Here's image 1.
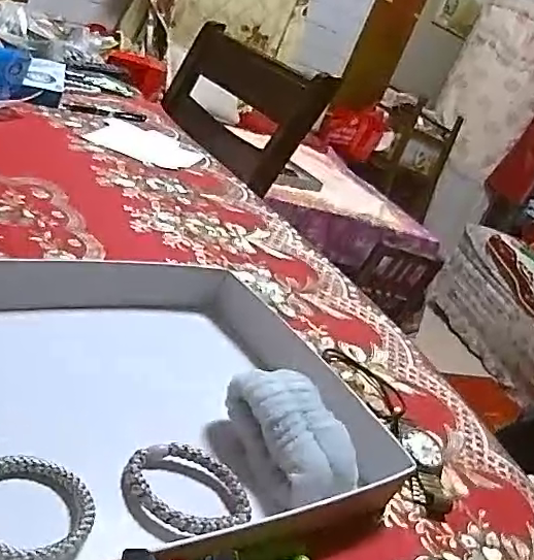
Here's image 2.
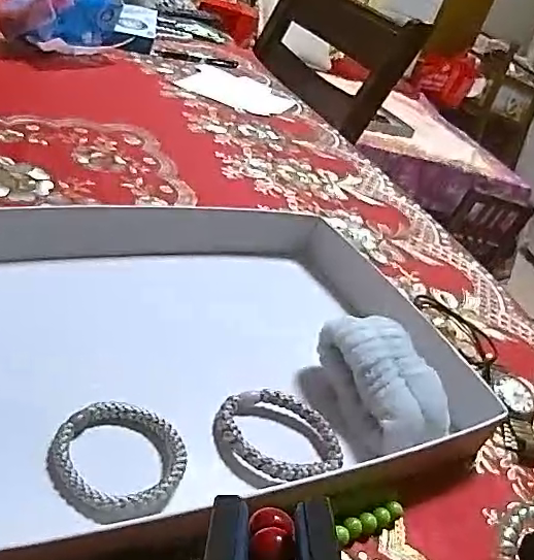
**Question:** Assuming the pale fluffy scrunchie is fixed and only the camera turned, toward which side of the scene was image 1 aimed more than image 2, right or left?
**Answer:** Right.

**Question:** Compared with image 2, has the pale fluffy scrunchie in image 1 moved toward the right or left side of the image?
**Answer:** Left.

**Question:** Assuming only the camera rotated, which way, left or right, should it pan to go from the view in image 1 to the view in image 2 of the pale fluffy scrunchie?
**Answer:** Left.

